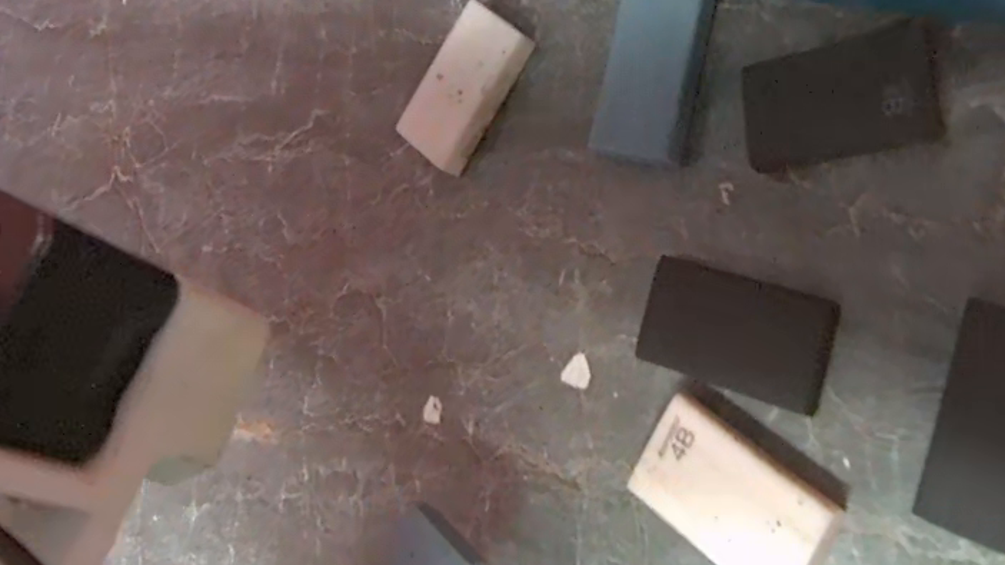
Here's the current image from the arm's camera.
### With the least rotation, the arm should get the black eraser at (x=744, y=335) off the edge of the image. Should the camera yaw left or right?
left

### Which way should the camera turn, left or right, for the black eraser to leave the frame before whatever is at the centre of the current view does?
left

